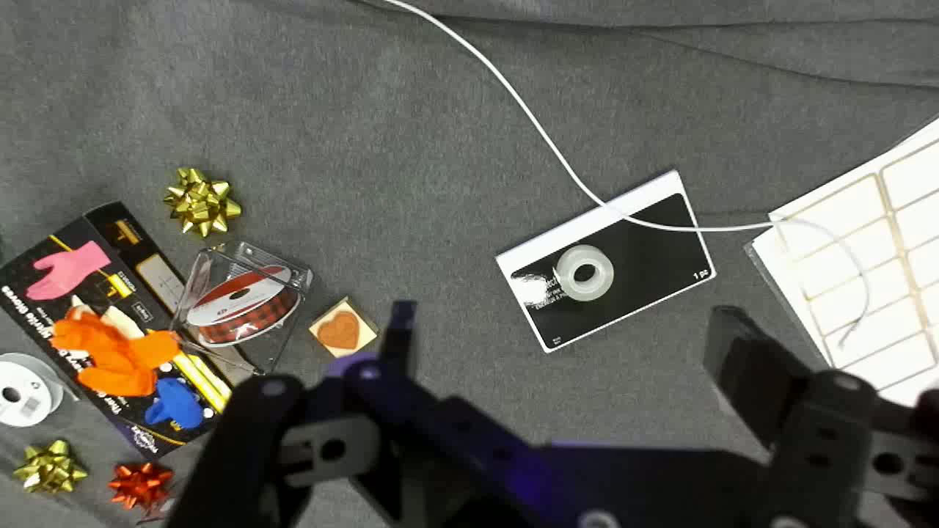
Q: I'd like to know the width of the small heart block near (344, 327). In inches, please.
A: 2.1 in
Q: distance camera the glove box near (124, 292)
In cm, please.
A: 49.9 cm
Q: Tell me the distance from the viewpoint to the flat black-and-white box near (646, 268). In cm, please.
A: 54.8 cm
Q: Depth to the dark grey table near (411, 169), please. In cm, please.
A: 52.6 cm
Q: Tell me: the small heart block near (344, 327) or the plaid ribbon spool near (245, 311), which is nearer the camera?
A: the plaid ribbon spool
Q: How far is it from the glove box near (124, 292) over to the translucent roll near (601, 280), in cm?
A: 45.3 cm
